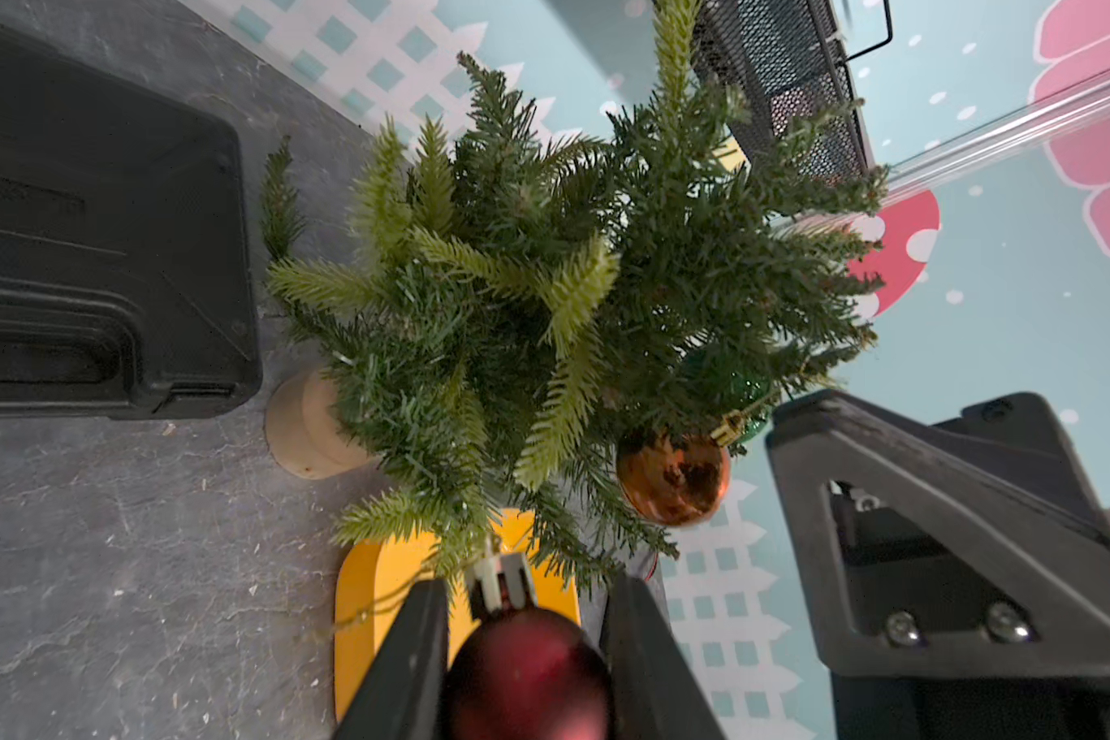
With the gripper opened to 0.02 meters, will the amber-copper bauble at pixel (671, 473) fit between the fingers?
No.
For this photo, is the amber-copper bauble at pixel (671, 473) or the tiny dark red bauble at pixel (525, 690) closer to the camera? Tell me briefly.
It's the tiny dark red bauble.
